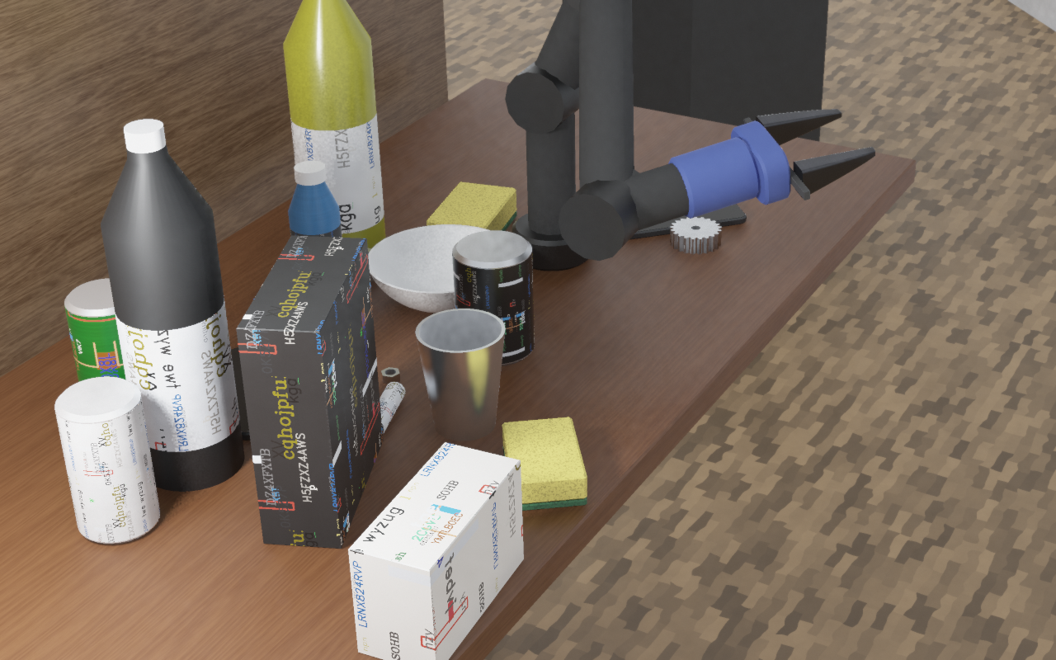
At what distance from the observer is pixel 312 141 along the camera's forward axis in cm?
168.4

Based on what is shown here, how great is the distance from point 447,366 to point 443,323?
66 millimetres

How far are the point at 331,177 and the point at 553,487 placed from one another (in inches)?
19.59

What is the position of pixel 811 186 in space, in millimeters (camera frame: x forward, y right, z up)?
(1505, 256, 129)

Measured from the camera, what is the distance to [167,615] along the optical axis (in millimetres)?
1259

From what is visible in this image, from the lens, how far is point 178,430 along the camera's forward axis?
1370 mm

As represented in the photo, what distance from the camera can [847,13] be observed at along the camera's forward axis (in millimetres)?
5265

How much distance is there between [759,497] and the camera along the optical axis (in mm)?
2995

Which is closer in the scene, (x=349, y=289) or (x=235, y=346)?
(x=349, y=289)

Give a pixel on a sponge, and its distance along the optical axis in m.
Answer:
(547, 462), 1.373 m

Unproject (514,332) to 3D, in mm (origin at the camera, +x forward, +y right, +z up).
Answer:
(1549, -13, -2)

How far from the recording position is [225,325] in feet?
4.49

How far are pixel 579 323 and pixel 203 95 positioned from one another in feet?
1.71

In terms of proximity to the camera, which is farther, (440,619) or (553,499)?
(553,499)

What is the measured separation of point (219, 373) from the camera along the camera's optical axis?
136.8 centimetres

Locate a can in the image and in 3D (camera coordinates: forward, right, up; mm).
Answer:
(108,459), at (1295, -326, -101)

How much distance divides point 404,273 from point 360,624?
577mm

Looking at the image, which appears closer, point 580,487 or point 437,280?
point 580,487

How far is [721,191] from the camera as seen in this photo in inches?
59.13
